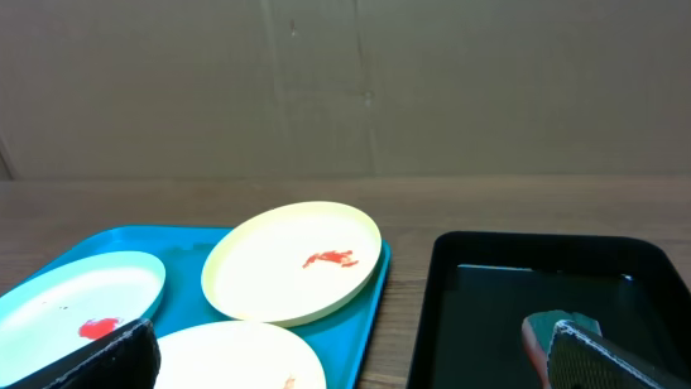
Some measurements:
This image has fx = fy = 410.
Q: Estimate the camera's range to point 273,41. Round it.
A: That's 61 centimeters.
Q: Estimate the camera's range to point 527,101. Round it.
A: That's 55 centimeters.
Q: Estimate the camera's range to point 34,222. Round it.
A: That's 67 centimeters.
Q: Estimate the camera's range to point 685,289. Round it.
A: That's 28 centimeters.
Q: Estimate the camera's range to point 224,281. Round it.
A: That's 42 centimeters.
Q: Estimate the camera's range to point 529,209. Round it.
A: That's 50 centimeters.
